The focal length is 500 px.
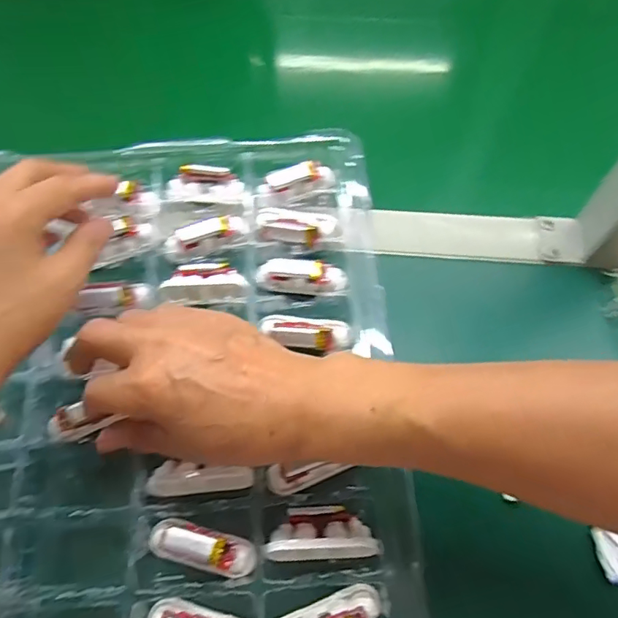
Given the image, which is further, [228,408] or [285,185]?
[285,185]

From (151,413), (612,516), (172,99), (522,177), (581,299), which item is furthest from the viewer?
(172,99)

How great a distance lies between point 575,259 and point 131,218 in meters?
0.344

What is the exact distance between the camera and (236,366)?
0.252 m

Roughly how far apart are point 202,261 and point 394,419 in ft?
0.674

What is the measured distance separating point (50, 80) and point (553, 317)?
28.93 inches

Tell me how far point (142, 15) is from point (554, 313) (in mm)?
721

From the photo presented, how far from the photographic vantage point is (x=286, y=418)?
243mm

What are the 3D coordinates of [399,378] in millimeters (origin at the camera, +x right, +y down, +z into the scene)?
(43, 33, 240)

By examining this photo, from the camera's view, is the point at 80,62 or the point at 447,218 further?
the point at 80,62

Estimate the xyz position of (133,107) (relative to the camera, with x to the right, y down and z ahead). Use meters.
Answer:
(-0.278, -0.319, 0.788)

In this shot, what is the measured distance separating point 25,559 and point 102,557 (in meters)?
0.048

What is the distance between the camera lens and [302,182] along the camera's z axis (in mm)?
395

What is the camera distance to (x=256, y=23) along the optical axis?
80.5 centimetres

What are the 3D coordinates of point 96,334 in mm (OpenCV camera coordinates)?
(-113, 13, 264)

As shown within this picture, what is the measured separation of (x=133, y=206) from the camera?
0.392 metres

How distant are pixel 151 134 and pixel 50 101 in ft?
0.491

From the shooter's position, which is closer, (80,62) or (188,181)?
(188,181)

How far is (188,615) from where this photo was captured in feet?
0.910

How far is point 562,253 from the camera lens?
1.247 feet

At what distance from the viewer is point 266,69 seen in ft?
2.758

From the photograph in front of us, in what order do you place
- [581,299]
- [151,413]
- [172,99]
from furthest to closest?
[172,99] > [581,299] > [151,413]

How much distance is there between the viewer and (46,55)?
2.305 feet
